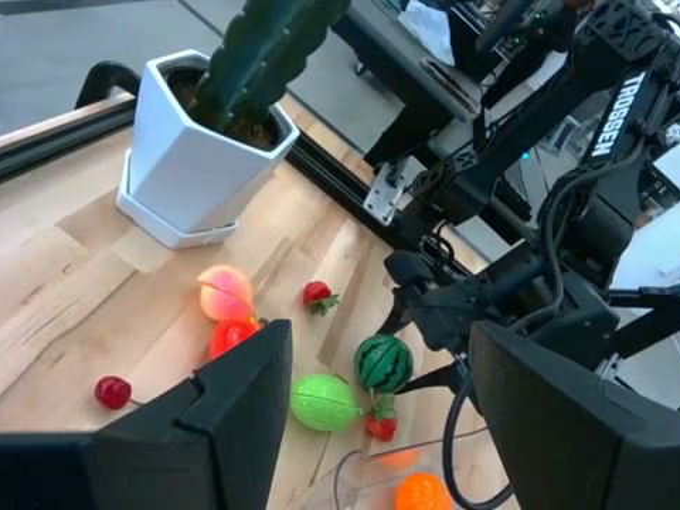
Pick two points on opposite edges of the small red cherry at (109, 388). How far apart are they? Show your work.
Physical span ≈ 2.5 cm
Edges: (100, 379), (125, 404)
Apparent span = sqrt((125 - 100)^2 + (404 - 379)^2) = 35 px
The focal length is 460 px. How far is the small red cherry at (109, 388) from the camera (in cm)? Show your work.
Distance from the camera = focal length * physical span / apparent span = 460 * 2.5 / 35 = 32.9 cm
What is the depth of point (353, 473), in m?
0.418
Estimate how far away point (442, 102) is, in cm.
91.0
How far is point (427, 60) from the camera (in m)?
0.987
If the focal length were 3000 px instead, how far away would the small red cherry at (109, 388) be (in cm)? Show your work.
Distance from the camera = focal length * physical span / apparent span = 3000 * 2.5 / 35 = 214.3 cm
